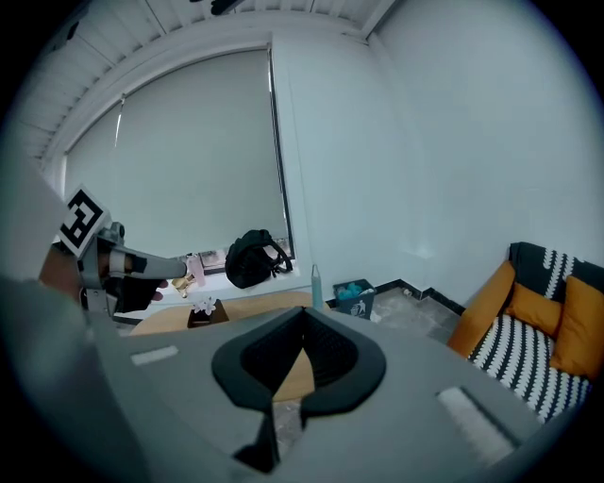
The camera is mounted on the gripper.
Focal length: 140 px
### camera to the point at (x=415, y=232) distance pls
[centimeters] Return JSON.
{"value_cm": 107.6}

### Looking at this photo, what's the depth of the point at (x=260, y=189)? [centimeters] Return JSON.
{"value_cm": 105.0}

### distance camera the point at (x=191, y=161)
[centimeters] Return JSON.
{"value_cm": 87.0}

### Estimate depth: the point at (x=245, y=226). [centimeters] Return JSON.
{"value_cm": 108.4}

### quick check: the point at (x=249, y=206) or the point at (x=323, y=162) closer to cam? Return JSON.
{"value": "point at (x=323, y=162)"}

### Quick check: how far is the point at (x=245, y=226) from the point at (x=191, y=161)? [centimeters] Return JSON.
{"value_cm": 70.3}

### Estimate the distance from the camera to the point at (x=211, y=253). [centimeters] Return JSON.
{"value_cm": 125.1}

